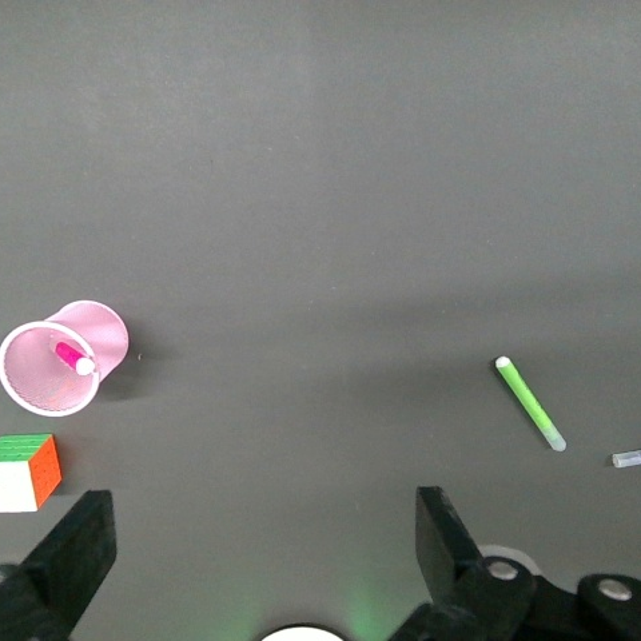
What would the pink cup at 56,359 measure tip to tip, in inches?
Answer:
4.9
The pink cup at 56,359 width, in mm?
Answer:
84
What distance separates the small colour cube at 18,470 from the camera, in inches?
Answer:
20.6
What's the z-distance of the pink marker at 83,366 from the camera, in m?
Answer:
0.442
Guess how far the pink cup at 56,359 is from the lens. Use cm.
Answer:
52.6
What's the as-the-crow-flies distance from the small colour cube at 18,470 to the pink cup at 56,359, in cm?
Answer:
11.9
